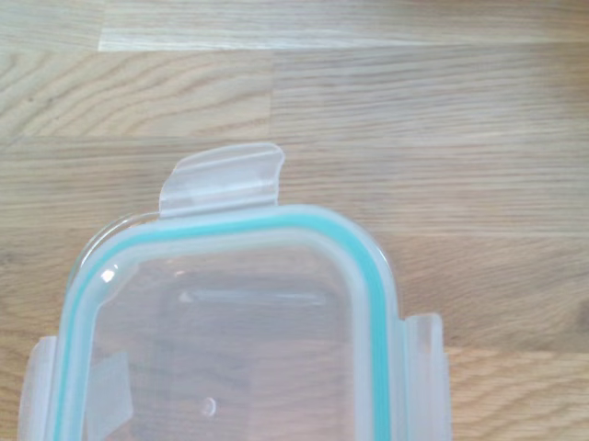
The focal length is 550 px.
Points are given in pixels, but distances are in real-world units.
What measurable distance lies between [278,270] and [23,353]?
13.1 cm

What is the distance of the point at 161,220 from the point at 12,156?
0.310 feet

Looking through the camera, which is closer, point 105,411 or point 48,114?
point 105,411

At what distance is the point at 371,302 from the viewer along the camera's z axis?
25.6 cm

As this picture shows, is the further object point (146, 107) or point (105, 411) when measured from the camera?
point (146, 107)

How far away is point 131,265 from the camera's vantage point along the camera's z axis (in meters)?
0.271

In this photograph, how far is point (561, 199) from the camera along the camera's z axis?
26.1 centimetres

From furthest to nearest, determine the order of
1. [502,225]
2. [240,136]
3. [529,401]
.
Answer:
1. [240,136]
2. [502,225]
3. [529,401]

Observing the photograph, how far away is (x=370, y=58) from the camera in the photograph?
29.1 cm

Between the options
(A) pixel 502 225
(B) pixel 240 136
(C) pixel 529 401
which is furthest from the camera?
(B) pixel 240 136

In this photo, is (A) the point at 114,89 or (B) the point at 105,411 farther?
(A) the point at 114,89

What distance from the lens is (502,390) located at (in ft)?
0.795

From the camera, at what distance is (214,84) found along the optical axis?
0.298 meters

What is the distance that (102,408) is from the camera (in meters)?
0.255

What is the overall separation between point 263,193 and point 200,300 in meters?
0.061

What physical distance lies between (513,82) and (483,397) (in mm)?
154

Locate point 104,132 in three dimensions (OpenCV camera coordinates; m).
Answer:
(-0.106, -0.049, 0.297)

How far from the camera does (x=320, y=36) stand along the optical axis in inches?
11.73

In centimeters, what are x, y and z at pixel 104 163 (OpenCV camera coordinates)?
(-10.4, -3.2, 29.3)

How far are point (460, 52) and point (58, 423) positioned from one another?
264mm

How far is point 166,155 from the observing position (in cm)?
29.0

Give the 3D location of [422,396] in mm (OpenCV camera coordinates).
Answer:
(53, 75, 243)

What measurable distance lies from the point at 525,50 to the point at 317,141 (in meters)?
0.115
